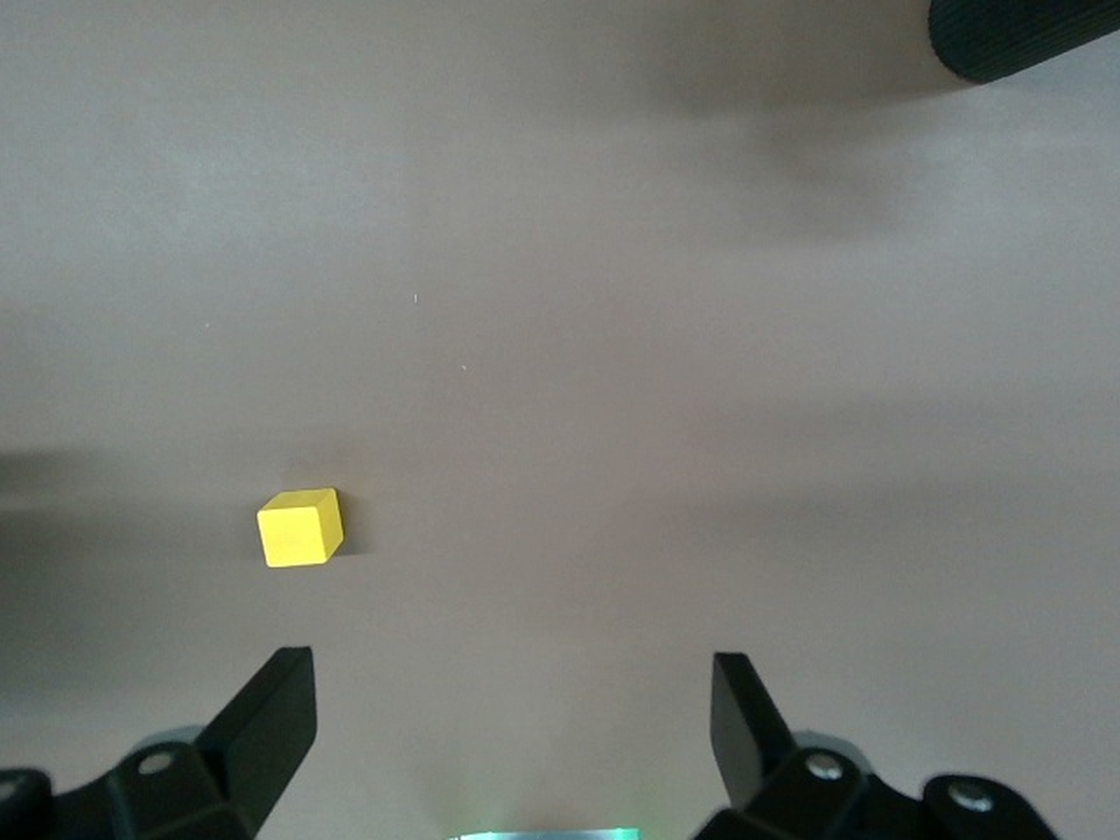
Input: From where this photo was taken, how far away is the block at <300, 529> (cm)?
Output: Roughly 53.8 centimeters from the viewpoint.
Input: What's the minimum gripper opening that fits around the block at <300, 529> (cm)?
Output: 6.4 centimeters
